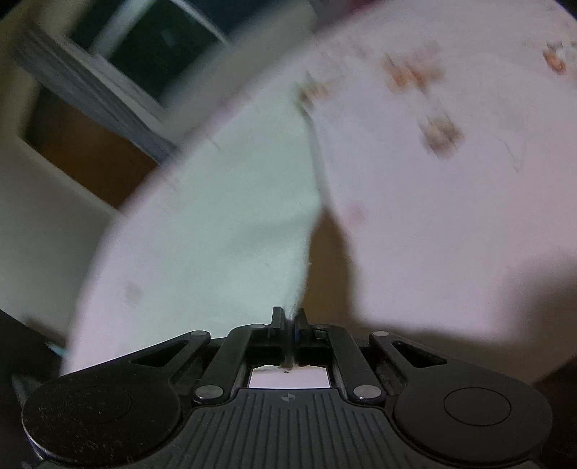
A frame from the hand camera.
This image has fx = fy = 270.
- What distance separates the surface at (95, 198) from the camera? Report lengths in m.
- roughly 2.351 meters
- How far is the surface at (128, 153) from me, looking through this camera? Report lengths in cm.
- roughly 206.9 centimeters
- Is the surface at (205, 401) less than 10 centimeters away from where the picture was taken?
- yep
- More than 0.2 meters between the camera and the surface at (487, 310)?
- nope
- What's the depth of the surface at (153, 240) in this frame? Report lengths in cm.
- roughly 54.7 centimeters
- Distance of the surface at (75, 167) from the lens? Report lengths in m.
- roughly 2.034 meters
